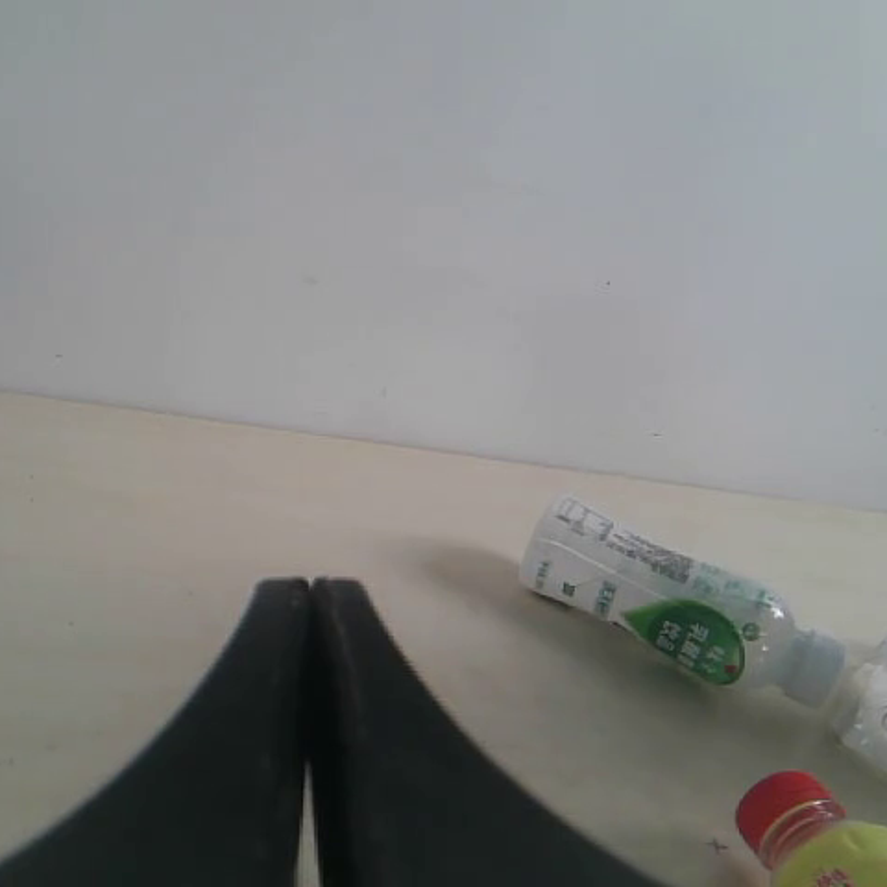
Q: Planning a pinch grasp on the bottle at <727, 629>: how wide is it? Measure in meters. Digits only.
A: 0.057
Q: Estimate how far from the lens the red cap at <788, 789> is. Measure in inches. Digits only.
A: 15.0
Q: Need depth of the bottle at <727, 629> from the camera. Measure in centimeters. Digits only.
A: 50.7
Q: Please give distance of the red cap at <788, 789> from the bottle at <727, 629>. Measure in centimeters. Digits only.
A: 13.6
